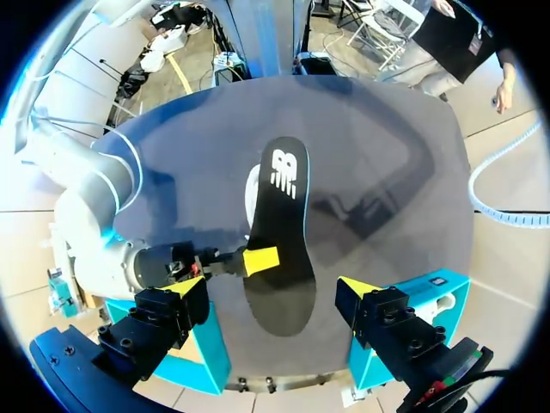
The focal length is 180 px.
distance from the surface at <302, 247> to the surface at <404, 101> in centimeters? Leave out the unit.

61.4

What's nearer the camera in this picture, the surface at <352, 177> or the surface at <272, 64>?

surface at <352, 177>

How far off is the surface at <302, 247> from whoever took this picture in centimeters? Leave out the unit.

20.1

